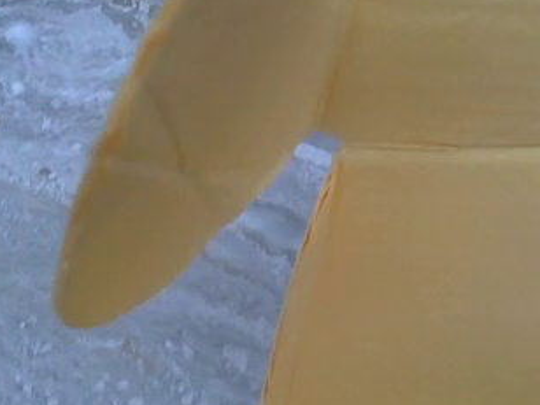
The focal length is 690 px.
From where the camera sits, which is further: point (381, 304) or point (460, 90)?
point (381, 304)

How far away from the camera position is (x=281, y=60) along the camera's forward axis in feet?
0.196

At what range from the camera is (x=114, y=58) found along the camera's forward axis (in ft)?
1.089

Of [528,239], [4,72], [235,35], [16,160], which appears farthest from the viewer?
[4,72]

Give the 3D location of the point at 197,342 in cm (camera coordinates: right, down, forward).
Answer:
(-2.4, 4.6, 22.2)

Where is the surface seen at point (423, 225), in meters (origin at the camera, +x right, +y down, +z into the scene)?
(0.020, 0.003, 0.091)

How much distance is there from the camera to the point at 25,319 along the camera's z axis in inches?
8.73

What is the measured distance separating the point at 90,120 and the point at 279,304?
12.3cm

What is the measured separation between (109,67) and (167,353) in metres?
0.162

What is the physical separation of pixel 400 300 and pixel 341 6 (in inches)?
2.11

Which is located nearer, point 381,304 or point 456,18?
point 456,18

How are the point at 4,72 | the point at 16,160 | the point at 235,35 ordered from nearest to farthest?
1. the point at 235,35
2. the point at 16,160
3. the point at 4,72

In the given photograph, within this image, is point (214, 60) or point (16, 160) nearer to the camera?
point (214, 60)

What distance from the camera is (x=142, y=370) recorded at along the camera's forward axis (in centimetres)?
21.3

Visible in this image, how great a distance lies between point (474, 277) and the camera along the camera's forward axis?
100 millimetres

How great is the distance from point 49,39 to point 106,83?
48 mm

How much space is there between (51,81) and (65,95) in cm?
1.3

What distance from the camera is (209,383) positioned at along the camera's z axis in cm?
21.3

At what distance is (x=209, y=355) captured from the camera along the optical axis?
0.219 meters

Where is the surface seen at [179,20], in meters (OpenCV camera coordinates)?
(-0.007, -0.014, 0.053)

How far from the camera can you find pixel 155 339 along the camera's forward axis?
22.2 centimetres

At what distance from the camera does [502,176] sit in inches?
3.37
